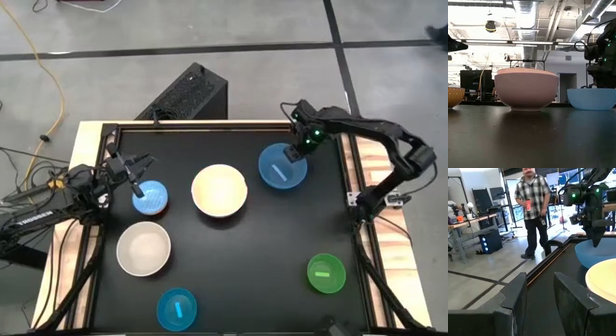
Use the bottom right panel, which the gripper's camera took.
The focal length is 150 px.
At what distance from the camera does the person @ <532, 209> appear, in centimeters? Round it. 234 centimeters
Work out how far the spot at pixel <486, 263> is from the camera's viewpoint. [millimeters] 2959 millimeters
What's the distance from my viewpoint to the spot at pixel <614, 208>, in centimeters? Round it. 155 centimeters
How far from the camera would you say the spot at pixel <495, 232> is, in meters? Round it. 3.56 meters
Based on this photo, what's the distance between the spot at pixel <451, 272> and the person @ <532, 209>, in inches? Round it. 77 inches
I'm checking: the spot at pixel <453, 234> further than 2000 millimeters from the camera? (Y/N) Y
